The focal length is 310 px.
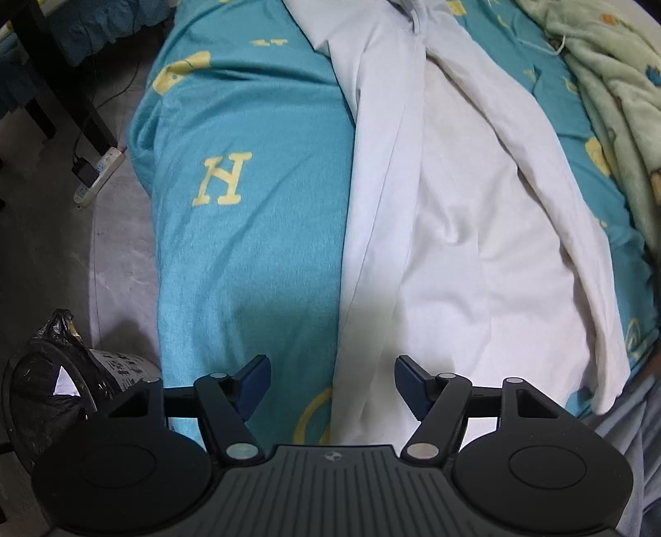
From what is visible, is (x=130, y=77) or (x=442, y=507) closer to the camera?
(x=442, y=507)

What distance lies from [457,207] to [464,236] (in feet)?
0.096

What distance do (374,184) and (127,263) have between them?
61.2 cm

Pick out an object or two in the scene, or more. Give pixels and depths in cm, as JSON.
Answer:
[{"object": "teal bedsheet", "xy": [248, 174], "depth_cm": 21.4}]

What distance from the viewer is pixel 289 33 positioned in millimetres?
255

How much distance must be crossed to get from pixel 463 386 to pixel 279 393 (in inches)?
4.91

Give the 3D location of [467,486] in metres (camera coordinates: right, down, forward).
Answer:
(0.026, 0.038, 0.046)

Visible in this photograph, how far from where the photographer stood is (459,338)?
188 millimetres

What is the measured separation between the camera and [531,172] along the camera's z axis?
22.2 centimetres

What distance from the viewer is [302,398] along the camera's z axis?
18.3 centimetres

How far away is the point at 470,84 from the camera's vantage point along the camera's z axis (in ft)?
0.776

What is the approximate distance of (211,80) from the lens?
0.751 ft

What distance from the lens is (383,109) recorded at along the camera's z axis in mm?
211

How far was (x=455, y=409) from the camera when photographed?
0.076 m

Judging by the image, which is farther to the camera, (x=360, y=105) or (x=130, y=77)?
(x=130, y=77)

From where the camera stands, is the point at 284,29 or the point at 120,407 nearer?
the point at 120,407

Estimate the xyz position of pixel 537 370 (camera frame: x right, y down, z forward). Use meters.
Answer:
(0.162, 0.066, 0.201)

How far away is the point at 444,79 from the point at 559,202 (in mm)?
167
